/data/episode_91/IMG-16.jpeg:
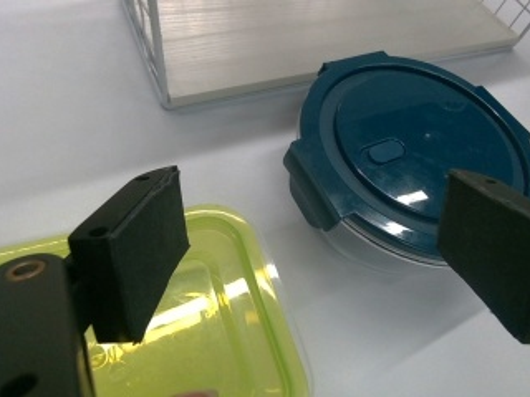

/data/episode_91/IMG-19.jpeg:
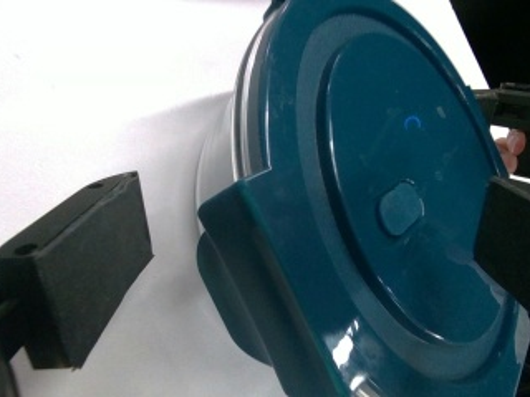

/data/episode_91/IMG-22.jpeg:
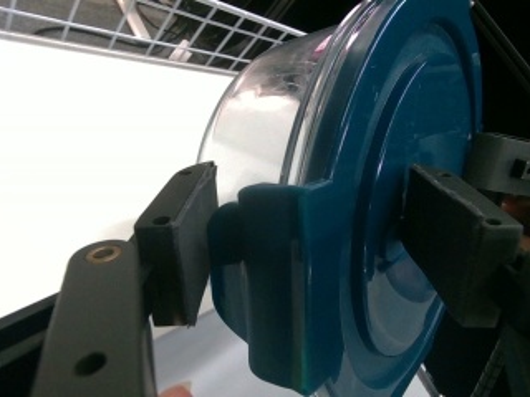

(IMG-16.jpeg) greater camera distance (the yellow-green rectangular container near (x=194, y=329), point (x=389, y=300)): Point (x=389, y=300).
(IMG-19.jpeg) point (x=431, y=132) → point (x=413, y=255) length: 4.5 cm.
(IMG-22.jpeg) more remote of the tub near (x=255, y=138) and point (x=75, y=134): Point (x=75, y=134).
